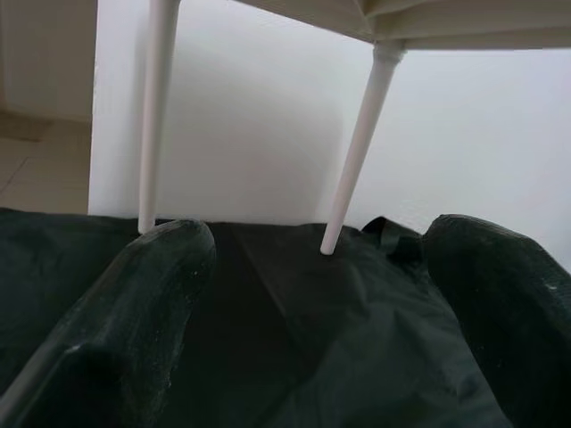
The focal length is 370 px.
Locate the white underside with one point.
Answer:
(428, 18)

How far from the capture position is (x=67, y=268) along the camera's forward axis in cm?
47.4

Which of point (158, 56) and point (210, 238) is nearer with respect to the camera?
point (210, 238)

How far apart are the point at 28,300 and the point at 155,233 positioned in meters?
0.43

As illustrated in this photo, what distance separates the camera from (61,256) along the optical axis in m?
0.49

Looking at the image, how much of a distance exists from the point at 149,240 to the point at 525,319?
0.242 feet

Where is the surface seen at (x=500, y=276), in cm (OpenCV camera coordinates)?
(4.1, 1.3, 7.0)

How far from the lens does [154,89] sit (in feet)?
1.16

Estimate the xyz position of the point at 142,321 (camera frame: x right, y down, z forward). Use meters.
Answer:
(-0.025, 0.018, 0.061)

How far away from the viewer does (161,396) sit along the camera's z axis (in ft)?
0.24

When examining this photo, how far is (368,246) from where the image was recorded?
2.568 ft

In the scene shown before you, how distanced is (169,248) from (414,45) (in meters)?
0.46

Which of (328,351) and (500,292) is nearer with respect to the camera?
(500,292)

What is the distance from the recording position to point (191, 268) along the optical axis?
3.22 inches

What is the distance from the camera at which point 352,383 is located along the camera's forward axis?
16.45 inches

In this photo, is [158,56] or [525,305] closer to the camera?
[525,305]

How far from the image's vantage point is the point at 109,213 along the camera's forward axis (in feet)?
1.90

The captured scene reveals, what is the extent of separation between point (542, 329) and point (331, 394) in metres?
0.38
